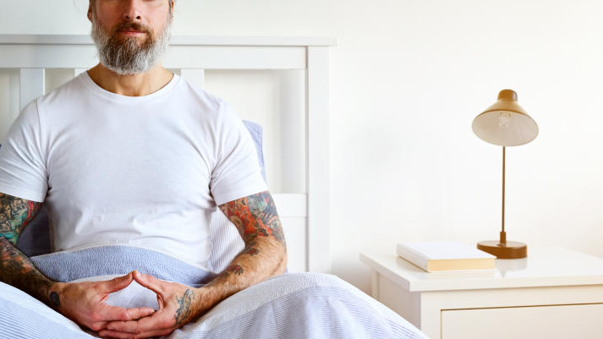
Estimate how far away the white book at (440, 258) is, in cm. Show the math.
Opposite edges: (398, 257), (495, 257)
Actual span ≈ 22.3 cm
Span in the image = 495 − 398 = 97 px
Focal length ≈ 570 px
Distance = focal length × actual span ÷ span in the image = 570 × 22.3 ÷ 97 = 131.0 cm
